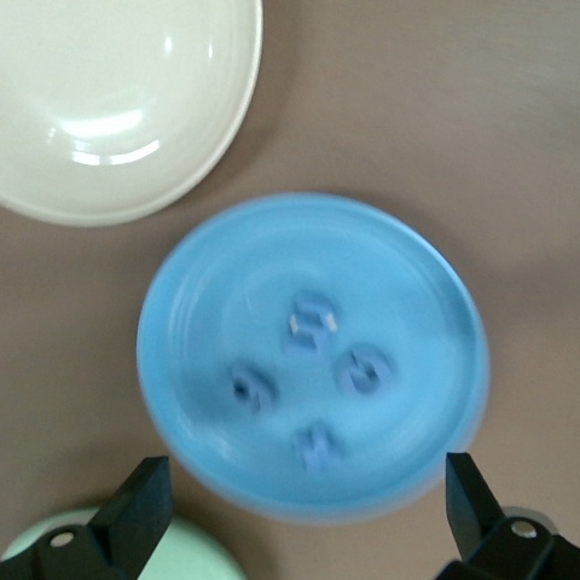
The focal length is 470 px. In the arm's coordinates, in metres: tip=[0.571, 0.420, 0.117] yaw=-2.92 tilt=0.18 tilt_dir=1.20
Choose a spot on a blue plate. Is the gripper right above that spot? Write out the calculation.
Blue plate: pixel (313, 357)
Where the gripper would land: (339, 337)
Gap right in the image ≈ -0.016 m
Gap up in the image ≈ -0.014 m
Image right, in the arm's axes = (cos(yaw), sin(yaw)) = (cos(-2.92), sin(-2.92)) = (-0.976, -0.220)
Image up, in the arm's axes = (-sin(yaw), cos(yaw)) = (0.220, -0.976)
Move = gap right · image right + gap up · image up = -0.016 · (-0.976, -0.220) + (-0.014) · (0.220, -0.976) = (0.013, 0.017) m
Goal = tip + move = (0.571, 0.420) + (0.013, 0.017) = (0.584, 0.437) m
Length of the move = √(0.013² + 0.017²) = 0.021 m
Lined up (within 0.02 m)? 0.021 ≥ 0.02, so no
